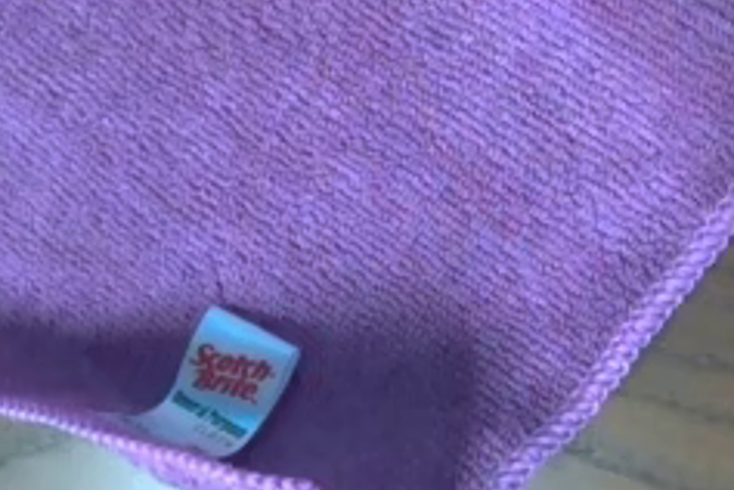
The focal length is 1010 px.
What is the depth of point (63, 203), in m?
0.196
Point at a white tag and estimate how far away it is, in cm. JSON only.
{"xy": [240, 364], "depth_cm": 18.6}
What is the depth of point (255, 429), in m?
0.183
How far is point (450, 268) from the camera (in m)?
0.175
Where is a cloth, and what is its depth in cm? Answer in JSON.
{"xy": [326, 20], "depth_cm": 17.5}
